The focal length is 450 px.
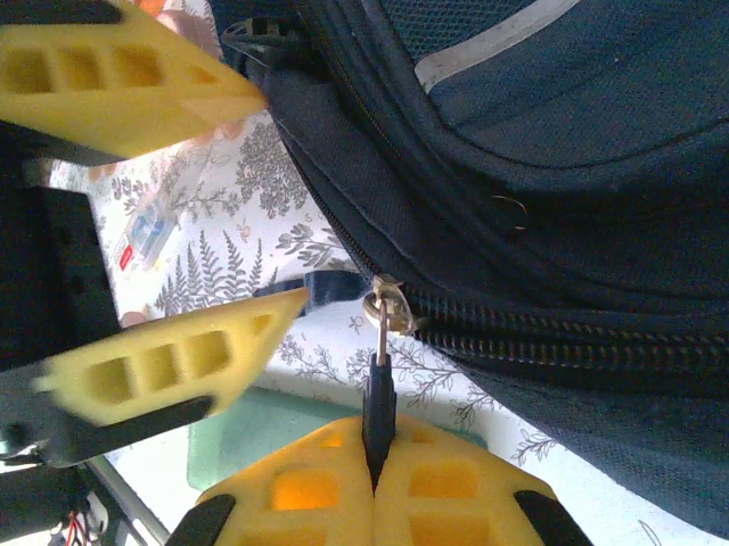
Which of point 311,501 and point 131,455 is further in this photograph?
point 131,455

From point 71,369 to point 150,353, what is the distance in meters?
0.017

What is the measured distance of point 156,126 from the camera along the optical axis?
0.128 m

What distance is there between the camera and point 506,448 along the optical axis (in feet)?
0.626

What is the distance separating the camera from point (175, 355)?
11.2 cm

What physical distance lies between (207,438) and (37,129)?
0.714ft

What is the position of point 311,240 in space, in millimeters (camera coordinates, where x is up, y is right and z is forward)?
(20, -35, 275)

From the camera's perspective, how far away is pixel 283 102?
162mm

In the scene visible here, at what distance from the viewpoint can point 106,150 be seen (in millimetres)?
140

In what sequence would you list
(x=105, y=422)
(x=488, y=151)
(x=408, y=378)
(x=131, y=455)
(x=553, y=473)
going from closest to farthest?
(x=105, y=422), (x=488, y=151), (x=553, y=473), (x=408, y=378), (x=131, y=455)

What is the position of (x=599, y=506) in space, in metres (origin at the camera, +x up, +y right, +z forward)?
(-0.089, 0.088, 0.168)

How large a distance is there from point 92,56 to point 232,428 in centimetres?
21.5

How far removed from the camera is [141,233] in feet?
1.285

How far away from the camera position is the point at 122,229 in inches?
17.13

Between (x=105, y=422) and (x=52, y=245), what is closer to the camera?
(x=105, y=422)

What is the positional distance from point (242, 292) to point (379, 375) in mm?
247

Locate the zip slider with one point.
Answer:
[385,307]

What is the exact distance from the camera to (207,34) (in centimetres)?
33.0
